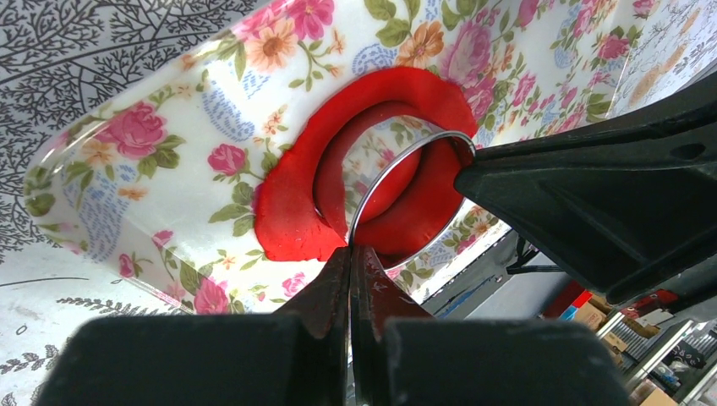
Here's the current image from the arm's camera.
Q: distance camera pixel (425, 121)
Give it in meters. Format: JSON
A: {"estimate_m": 0.143}
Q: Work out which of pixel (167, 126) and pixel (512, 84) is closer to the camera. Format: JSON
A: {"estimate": "pixel (167, 126)"}
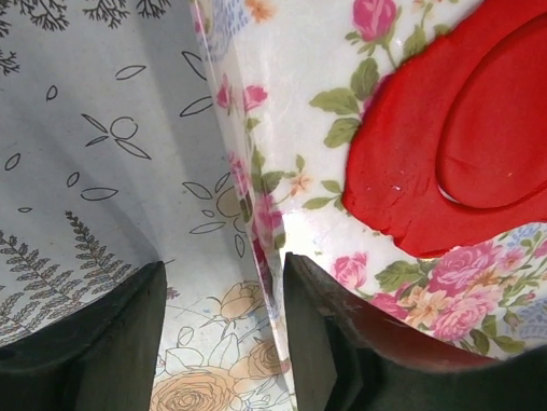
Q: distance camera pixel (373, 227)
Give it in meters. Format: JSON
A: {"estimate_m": 0.163}
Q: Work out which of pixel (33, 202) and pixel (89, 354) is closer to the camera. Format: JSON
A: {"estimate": "pixel (89, 354)"}
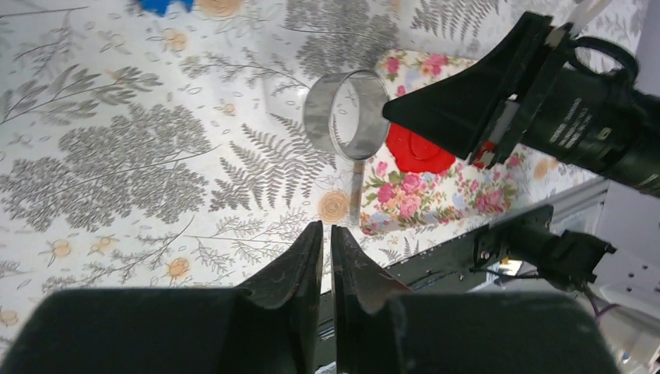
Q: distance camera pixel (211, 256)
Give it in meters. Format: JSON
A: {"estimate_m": 0.337}
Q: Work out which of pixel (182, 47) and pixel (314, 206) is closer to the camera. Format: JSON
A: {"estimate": "pixel (182, 47)"}
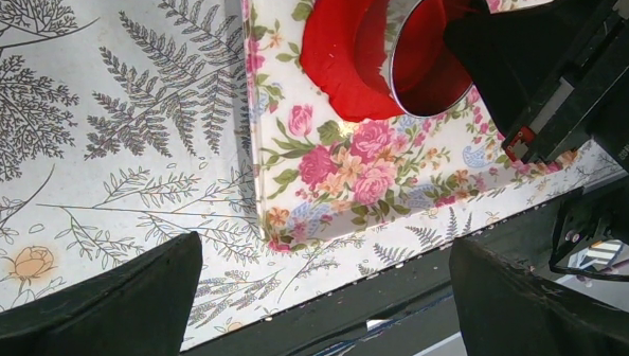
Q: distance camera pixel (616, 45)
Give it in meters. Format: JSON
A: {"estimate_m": 0.158}
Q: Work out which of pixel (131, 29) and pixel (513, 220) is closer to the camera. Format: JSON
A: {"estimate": "pixel (131, 29)"}
